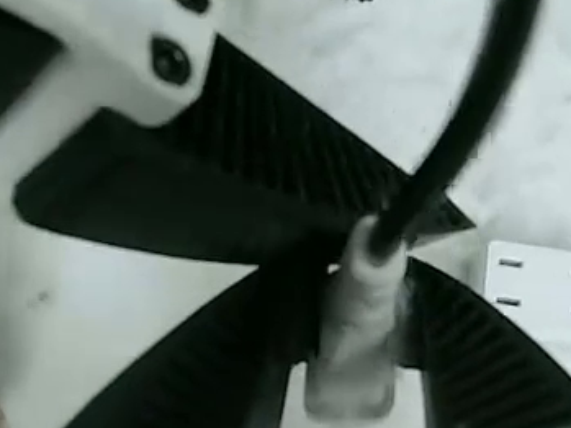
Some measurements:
* **nearer item, point (498, 213) vs point (280, 368):** point (280, 368)
* **point (252, 169) distance from viewpoint:** 10 centimetres
* **lens-to-point (418, 286) distance:** 12 centimetres
